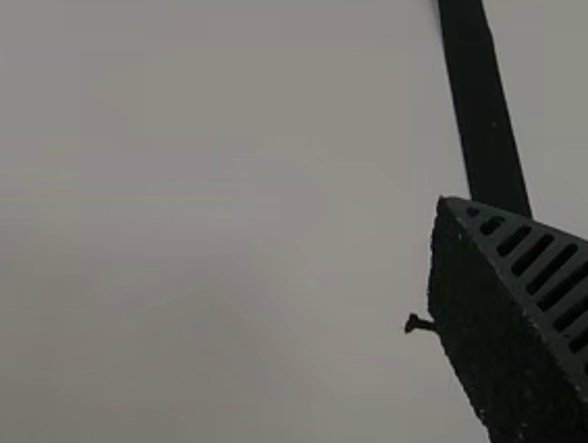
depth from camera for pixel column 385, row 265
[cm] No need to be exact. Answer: 33 cm.
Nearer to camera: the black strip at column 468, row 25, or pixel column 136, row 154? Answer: Pixel column 136, row 154.
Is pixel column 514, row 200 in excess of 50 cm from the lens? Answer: No.
